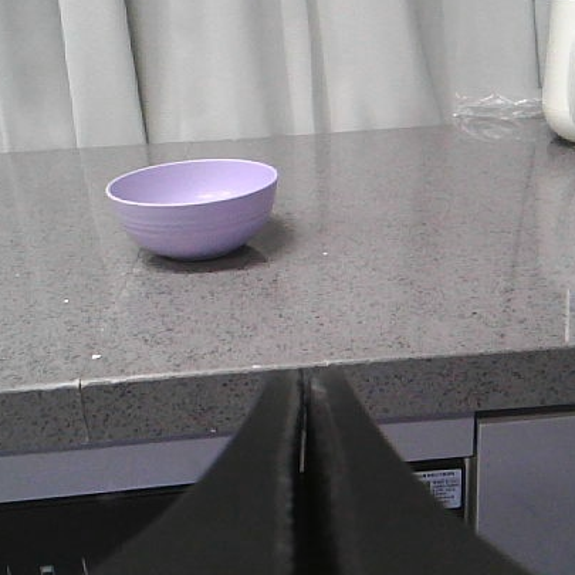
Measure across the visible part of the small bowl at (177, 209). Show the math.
Actual span ≈ 11.3 cm
Opposite edges: (115, 209), (270, 209)
Span in the image = 270 − 115 = 155 px
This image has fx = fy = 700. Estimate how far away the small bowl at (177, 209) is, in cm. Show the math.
Distance from the camera = focal length × actual span ÷ span in the image = 700 × 11.3 ÷ 155 = 51.0 cm
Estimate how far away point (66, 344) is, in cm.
43.1
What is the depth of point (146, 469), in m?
0.427
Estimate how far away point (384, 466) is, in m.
0.086
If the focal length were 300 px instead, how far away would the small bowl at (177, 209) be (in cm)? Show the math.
Distance from the camera = focal length × actual span ÷ span in the image = 300 × 11.3 ÷ 155 = 21.9 cm
